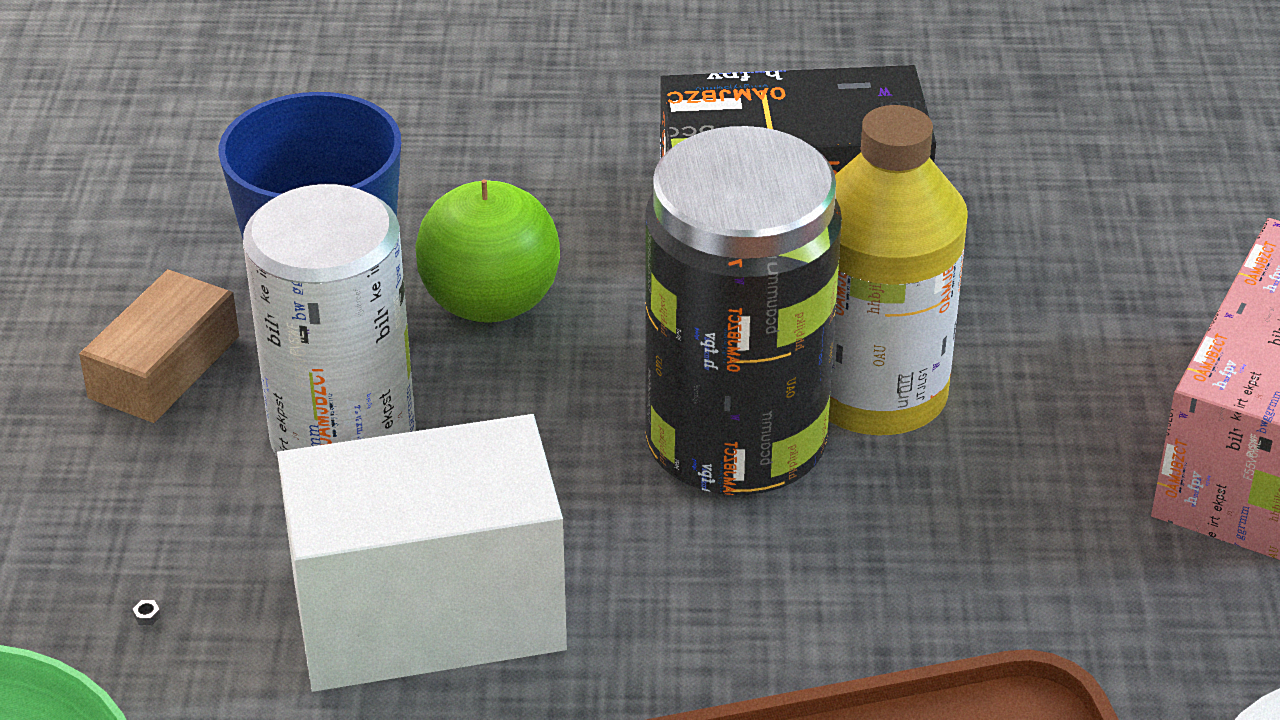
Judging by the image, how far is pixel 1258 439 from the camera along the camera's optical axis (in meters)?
1.035

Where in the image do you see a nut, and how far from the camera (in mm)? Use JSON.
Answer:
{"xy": [145, 608], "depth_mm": 1046}

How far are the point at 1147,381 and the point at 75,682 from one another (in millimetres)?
509

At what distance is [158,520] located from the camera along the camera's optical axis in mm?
1089

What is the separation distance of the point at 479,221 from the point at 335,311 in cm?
13.2

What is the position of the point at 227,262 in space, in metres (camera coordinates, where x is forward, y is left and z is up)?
(1.225, 0.204, 0.048)

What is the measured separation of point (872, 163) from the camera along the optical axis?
1.058 metres

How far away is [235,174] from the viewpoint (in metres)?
1.101

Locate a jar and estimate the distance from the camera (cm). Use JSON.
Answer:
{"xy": [740, 309], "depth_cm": 102.2}

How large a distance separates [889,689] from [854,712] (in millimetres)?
17

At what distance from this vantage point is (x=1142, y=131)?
1.308 m

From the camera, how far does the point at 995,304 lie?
1200 mm

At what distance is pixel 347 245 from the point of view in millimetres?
1039

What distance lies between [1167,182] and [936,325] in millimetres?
238

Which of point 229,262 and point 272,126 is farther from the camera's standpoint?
point 229,262

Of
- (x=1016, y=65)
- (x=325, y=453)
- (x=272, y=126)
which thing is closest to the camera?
(x=325, y=453)

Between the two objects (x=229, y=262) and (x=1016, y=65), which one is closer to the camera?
(x=229, y=262)

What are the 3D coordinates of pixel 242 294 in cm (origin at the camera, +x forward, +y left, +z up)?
(120.7, 19.3, 3.2)

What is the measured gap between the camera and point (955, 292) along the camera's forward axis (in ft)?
3.601
